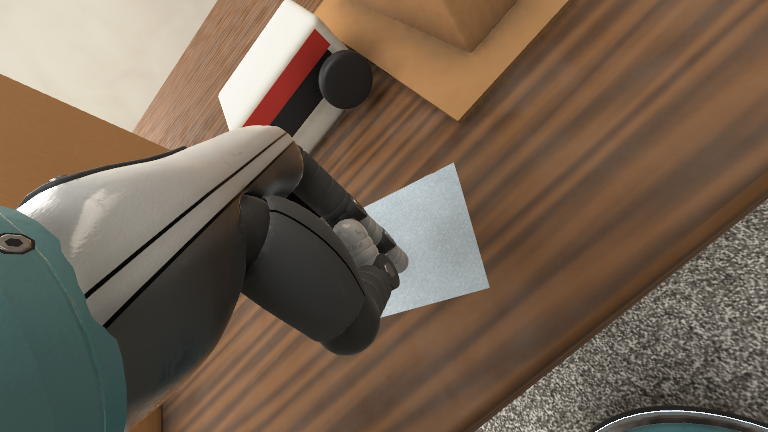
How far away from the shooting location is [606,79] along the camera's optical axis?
199 mm

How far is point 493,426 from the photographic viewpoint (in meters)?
0.82

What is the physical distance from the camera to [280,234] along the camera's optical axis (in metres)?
0.08

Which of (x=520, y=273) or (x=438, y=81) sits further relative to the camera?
(x=438, y=81)

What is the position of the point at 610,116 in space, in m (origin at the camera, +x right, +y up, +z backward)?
(0.136, 0.060, -0.190)

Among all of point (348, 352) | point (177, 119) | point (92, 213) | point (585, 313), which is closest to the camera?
point (92, 213)

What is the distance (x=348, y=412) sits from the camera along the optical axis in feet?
0.75

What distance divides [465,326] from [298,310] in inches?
5.56

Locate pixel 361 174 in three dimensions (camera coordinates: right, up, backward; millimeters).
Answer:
(-22, 40, -308)

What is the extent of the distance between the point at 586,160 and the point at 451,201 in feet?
0.29

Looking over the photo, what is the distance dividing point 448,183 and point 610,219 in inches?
4.17

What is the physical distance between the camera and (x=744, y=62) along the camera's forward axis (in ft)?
0.53

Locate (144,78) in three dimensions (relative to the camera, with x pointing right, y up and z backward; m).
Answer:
(-1.368, 0.785, -1.804)

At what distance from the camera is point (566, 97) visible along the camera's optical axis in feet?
0.69

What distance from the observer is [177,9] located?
1689 millimetres

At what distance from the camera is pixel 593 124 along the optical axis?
0.19 m

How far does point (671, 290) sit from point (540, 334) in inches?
30.44

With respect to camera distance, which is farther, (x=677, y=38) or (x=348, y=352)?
(x=677, y=38)

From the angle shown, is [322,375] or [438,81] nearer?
[322,375]

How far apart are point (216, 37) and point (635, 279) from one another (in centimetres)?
103.2

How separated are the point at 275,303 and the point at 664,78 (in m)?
0.23

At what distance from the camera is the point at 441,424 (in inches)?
7.42

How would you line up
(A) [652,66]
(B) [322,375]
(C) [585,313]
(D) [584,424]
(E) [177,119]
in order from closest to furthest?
(C) [585,313] → (A) [652,66] → (B) [322,375] → (D) [584,424] → (E) [177,119]
